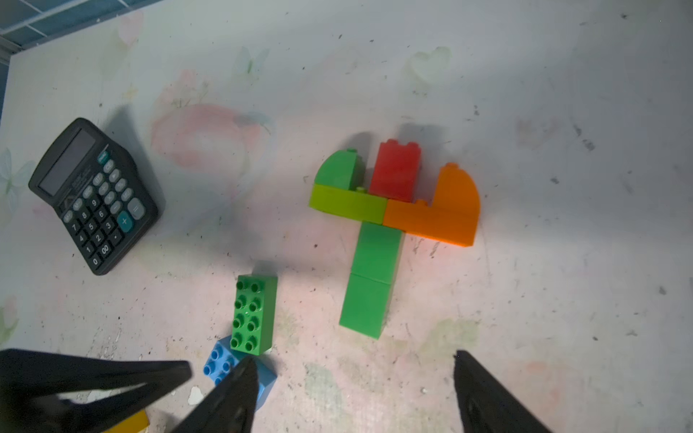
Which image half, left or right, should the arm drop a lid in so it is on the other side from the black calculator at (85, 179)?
right
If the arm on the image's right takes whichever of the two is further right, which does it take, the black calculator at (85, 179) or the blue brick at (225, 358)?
the blue brick
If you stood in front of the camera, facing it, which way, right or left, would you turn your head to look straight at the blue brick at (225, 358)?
right
